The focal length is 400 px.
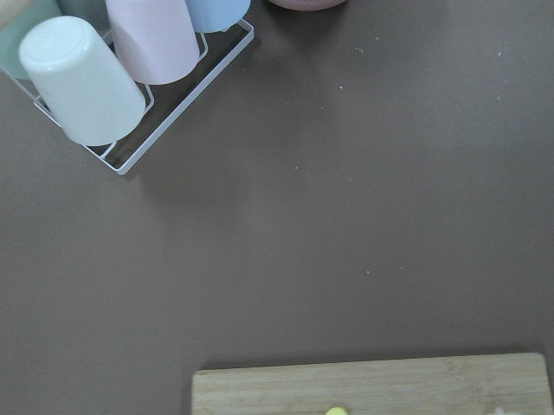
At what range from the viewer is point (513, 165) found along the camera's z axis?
1.452 feet

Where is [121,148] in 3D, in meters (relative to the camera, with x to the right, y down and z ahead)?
(-0.170, -0.067, 0.439)

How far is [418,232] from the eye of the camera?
1.388 ft

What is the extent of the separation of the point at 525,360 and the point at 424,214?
0.165m

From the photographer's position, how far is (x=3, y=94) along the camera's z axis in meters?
0.461

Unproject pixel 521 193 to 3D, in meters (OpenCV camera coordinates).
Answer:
(0.264, -0.018, 0.435)

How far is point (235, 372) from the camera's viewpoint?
1.216ft

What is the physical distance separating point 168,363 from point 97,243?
5.62 inches

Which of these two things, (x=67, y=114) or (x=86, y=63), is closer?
(x=86, y=63)

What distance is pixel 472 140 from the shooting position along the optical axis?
450 mm

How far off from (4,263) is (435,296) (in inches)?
17.34

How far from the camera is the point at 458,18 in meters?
0.491

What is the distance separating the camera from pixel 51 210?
42.6 centimetres

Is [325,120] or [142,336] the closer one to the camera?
[142,336]

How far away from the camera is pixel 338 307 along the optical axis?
1.320ft

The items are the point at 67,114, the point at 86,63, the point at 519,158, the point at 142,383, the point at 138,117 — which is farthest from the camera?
the point at 519,158

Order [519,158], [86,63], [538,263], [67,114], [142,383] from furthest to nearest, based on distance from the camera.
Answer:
[519,158] → [538,263] → [142,383] → [67,114] → [86,63]

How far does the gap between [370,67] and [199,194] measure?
0.815 ft

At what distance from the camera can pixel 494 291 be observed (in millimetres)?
408

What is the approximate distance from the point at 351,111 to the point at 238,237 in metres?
0.191

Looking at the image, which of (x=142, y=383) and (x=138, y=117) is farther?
(x=142, y=383)

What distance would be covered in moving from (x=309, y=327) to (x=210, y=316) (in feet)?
0.322

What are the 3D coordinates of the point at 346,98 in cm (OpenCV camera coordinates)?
(7.9, -12.7, 46.2)
